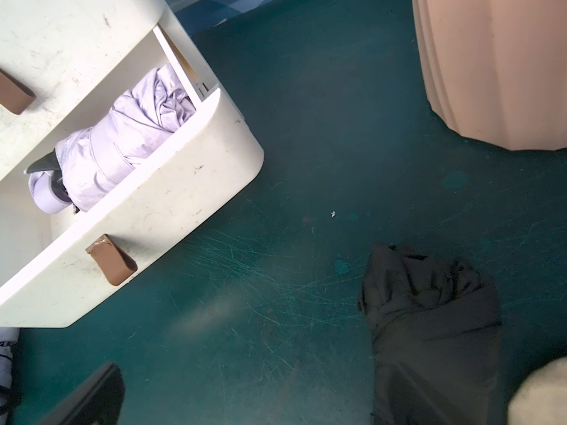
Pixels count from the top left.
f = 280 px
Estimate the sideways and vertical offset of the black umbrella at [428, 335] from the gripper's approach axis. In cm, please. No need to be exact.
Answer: 11 right, 5 down
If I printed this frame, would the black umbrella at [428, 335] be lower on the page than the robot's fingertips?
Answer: no
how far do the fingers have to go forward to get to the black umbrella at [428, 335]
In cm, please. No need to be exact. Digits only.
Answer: 7
